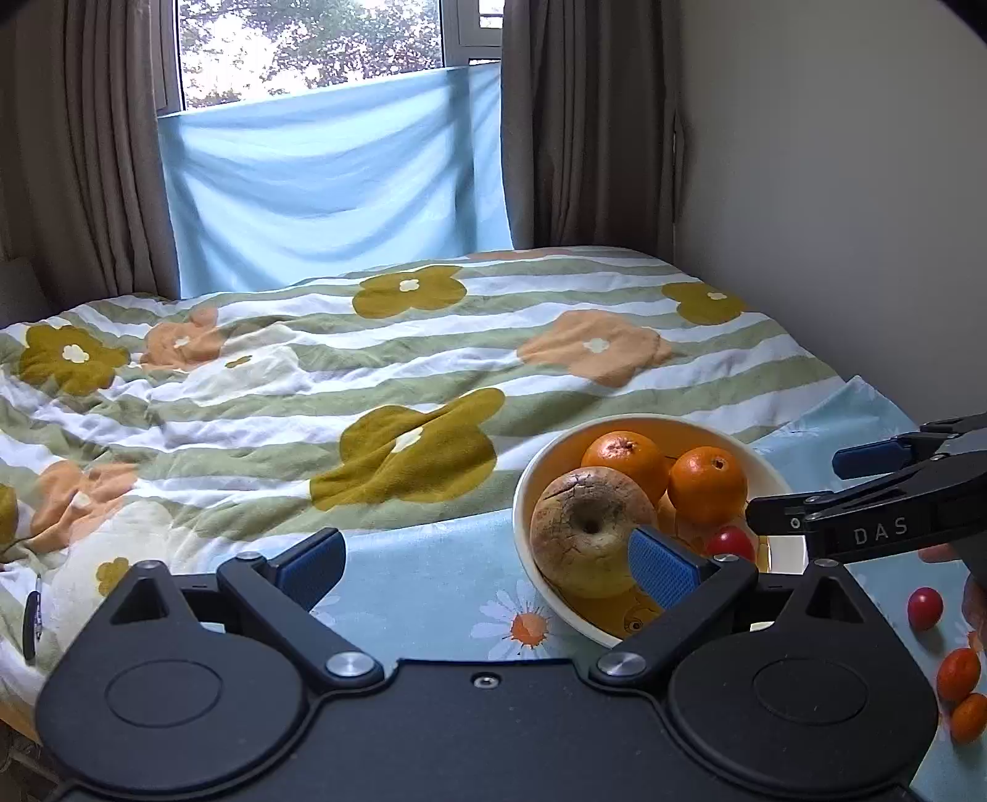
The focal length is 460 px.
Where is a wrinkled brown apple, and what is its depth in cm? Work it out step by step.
Location: (584, 519)
Endpoints: (567, 592), (611, 469)
Apparent size = √((611 - 567)² + (592 - 469)²) = 131 px
Physical size ≈ 7.0 cm
Depth = focal length · physical size / apparent size = 460 · 7.0 / 131 = 24.6 cm
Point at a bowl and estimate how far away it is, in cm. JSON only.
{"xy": [625, 619], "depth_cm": 24.4}
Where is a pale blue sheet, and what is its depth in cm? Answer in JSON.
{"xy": [355, 176], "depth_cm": 125.6}
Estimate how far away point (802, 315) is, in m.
0.942
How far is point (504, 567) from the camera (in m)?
0.287
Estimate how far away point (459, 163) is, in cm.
132.4
